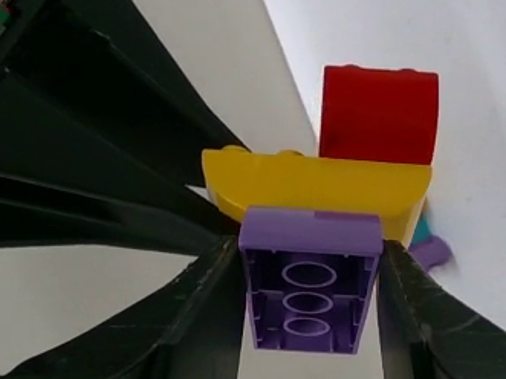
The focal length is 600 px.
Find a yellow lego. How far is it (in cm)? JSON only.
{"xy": [245, 179], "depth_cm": 16.2}
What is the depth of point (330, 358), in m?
0.575
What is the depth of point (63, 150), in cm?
13.5
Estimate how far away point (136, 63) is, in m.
0.158
